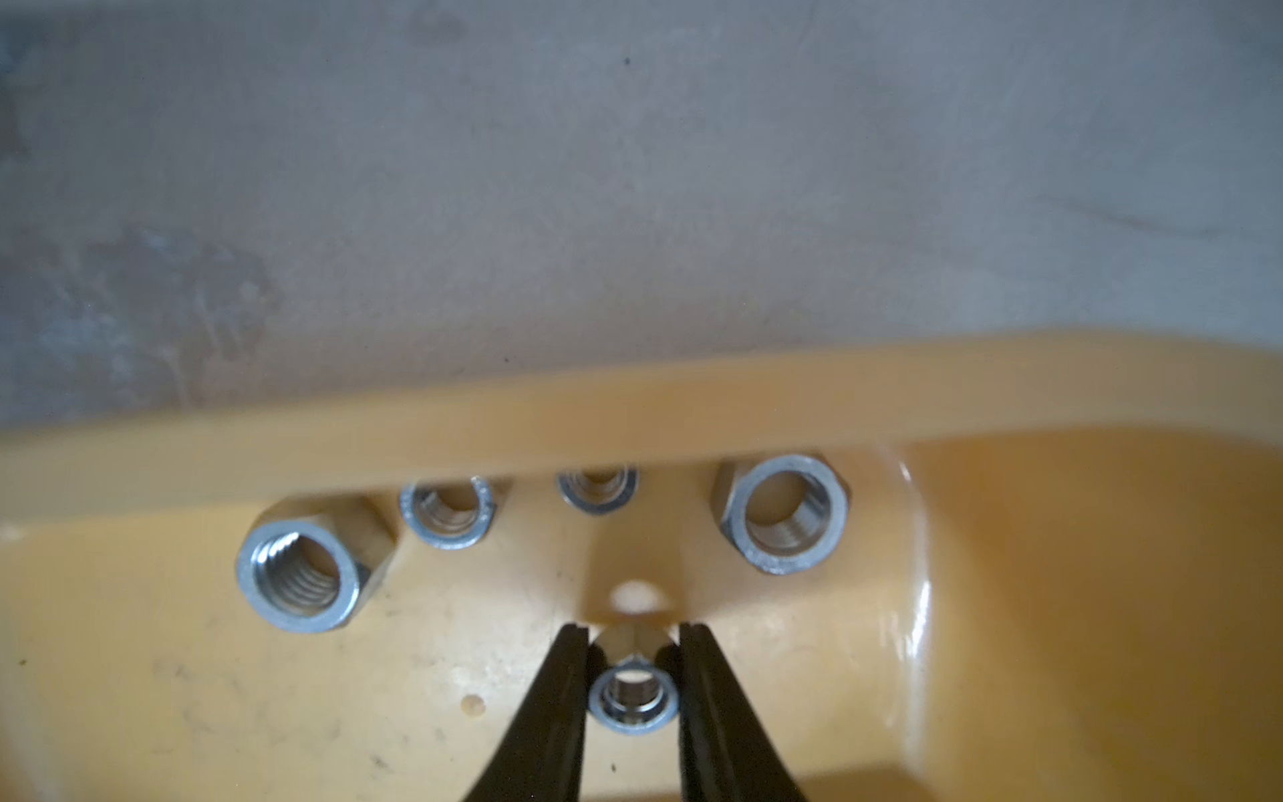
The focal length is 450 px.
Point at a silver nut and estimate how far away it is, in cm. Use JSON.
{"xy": [786, 547], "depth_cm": 9.3}
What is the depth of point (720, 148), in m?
0.088
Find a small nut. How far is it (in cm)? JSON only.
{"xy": [635, 697], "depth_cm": 9.1}
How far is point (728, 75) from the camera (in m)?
0.085
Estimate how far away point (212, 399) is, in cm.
9.7
